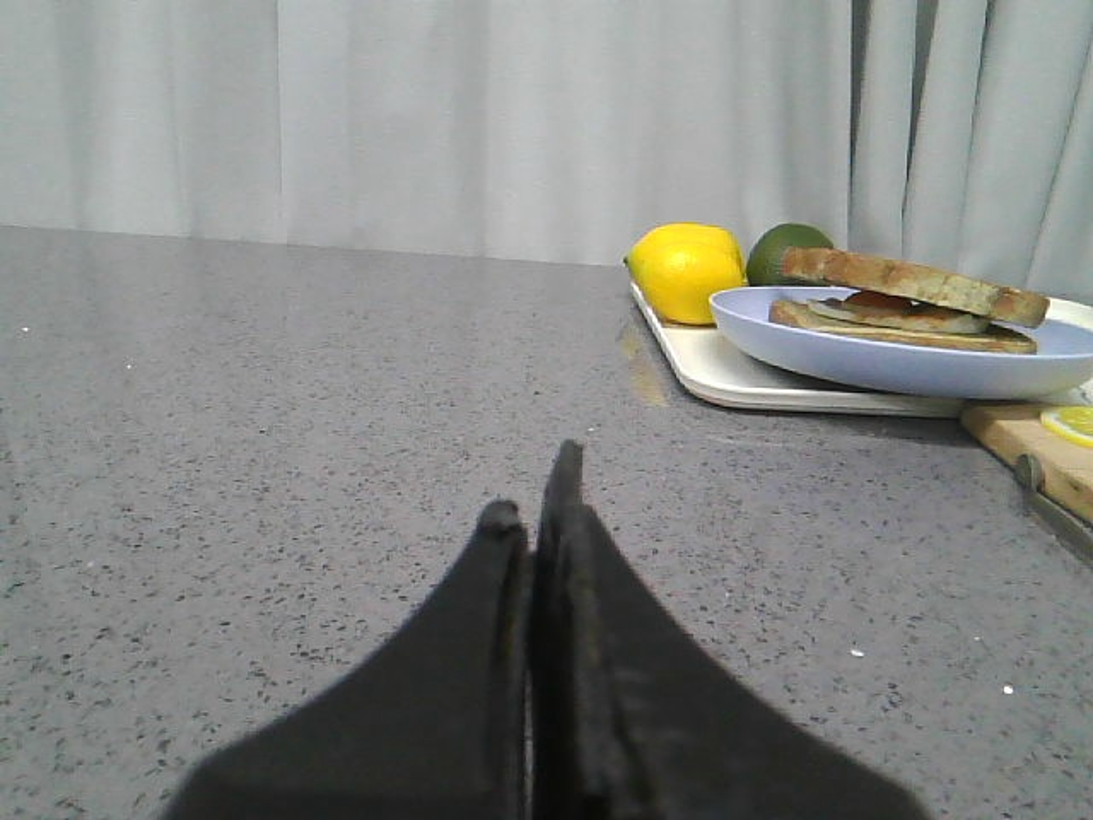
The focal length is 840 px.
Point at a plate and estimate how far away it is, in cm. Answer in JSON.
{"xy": [863, 363], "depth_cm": 42.9}
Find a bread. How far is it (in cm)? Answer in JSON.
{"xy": [822, 265], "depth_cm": 47.7}
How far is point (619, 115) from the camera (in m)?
0.744
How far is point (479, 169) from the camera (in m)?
0.756
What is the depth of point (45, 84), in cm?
72.2
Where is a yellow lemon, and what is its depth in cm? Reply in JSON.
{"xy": [677, 274], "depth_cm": 57.4}
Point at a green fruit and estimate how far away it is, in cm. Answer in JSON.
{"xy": [764, 263], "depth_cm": 63.3}
